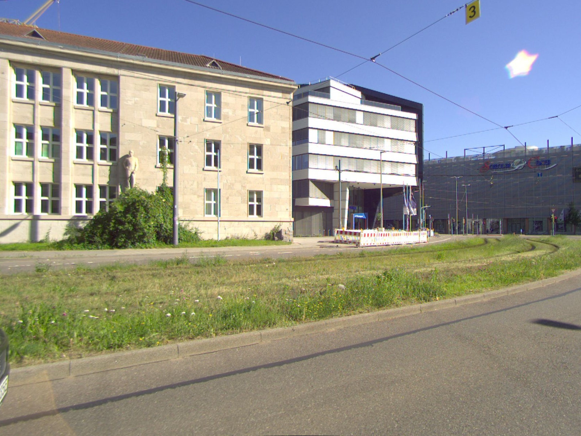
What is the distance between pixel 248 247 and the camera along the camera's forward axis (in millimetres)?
21536

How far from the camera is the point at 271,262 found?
13257mm

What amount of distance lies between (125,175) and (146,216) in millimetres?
5909

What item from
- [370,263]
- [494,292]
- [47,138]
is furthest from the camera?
[47,138]

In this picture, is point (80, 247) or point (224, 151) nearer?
point (80, 247)

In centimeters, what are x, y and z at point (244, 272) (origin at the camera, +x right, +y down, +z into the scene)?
(-120, 135, 934)

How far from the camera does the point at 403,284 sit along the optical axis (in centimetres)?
729

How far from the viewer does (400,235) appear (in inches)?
1191

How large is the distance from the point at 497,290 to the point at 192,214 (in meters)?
22.0

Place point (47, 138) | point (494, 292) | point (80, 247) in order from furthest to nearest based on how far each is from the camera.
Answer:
point (47, 138) → point (80, 247) → point (494, 292)

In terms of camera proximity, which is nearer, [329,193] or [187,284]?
[187,284]

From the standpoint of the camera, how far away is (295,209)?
179 ft

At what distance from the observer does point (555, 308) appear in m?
6.18

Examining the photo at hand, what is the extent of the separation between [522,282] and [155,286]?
8.49m

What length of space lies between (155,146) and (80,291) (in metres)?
20.3

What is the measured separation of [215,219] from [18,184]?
1232 centimetres

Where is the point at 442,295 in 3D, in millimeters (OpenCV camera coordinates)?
(2975, 1451, 6878)

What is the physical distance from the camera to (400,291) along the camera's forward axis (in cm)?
666

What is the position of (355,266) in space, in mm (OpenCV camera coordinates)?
(2029, 1459, 11030)

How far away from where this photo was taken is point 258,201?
3404 centimetres

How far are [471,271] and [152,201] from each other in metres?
16.9

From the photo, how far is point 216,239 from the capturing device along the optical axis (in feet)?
76.9

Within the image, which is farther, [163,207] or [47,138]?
[47,138]
